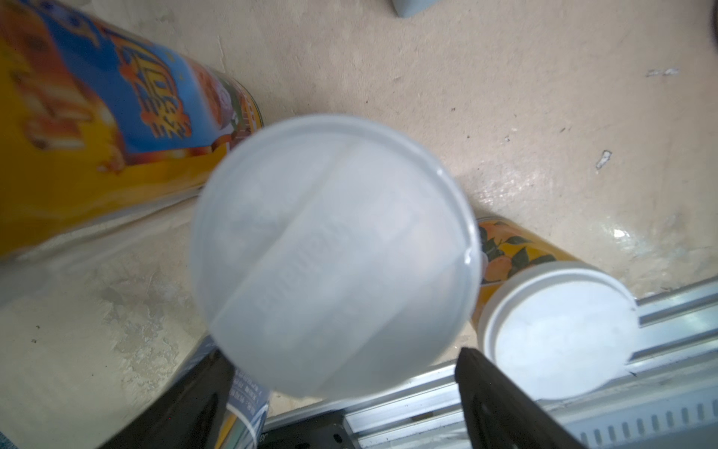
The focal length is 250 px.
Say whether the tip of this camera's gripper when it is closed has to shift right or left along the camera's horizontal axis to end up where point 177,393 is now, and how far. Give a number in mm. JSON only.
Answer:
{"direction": "left", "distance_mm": 48}

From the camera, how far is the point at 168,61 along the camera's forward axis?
0.09m

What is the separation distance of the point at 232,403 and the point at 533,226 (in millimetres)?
213

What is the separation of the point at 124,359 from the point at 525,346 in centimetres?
30.5

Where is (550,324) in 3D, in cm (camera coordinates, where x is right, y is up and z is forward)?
(8.6, -4.3, 10.7)

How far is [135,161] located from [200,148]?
1.15 inches

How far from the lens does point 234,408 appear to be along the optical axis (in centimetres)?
13.8

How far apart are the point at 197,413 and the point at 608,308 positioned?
15.8 centimetres

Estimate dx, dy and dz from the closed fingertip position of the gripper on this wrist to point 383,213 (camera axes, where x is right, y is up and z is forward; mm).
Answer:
(8, 51, -36)

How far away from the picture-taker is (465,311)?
0.219 ft

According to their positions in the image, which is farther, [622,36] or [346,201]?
[622,36]

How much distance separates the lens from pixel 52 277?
196 millimetres

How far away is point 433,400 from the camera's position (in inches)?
8.54

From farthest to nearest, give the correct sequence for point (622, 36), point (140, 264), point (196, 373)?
point (140, 264), point (622, 36), point (196, 373)

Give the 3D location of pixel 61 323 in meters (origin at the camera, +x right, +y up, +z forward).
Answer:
(-0.245, -0.084, 0.214)

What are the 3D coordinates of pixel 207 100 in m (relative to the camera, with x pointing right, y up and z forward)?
(-0.057, 0.045, 0.103)

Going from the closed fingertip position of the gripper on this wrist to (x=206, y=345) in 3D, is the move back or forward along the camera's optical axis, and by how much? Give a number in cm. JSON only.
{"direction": "forward", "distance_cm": 7.5}

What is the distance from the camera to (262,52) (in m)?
0.15

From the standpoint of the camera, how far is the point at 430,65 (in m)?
0.15

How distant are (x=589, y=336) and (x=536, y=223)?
0.08 meters

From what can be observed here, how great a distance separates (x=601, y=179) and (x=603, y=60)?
6.5cm

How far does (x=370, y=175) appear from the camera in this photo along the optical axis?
0.06m

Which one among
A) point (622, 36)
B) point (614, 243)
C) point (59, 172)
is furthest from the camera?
point (614, 243)

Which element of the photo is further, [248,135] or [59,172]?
[248,135]

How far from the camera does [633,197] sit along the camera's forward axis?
0.532 feet

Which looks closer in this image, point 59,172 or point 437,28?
point 59,172

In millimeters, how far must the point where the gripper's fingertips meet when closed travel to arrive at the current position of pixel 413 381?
151
